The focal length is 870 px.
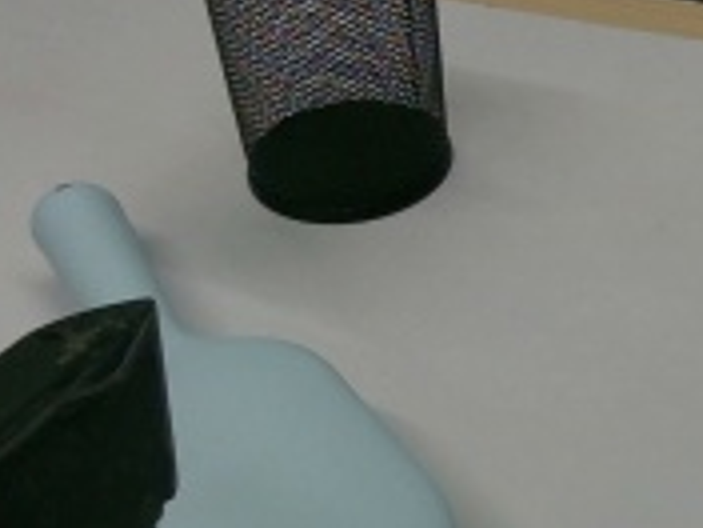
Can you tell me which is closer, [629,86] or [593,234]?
[593,234]

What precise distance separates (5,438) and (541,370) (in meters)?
0.213

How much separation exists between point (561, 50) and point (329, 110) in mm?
168

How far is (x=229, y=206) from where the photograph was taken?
0.353 m

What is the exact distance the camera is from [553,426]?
245mm

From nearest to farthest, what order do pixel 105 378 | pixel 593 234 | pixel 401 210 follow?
pixel 105 378 → pixel 593 234 → pixel 401 210

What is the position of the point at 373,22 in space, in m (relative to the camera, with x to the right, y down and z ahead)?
(0.008, -0.079, 0.289)

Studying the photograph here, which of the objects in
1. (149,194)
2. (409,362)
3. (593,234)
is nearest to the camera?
(409,362)

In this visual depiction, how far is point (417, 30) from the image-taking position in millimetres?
303

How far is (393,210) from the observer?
33.4cm

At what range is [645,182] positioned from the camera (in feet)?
1.081

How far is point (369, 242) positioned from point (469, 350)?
68 millimetres

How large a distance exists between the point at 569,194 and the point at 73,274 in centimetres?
17.7

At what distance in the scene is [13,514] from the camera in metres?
0.066

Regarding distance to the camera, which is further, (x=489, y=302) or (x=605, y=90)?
(x=605, y=90)

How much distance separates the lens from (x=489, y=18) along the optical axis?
45.9cm

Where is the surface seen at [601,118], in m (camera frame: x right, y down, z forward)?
(0.109, -0.064, 0.369)

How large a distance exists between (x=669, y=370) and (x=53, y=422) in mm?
220

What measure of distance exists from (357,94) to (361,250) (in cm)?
5.6

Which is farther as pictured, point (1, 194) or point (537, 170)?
point (1, 194)

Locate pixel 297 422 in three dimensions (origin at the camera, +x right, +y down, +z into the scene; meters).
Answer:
(-0.012, 0.038, 0.216)

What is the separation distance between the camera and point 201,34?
481 mm

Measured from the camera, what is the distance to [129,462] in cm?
8.0
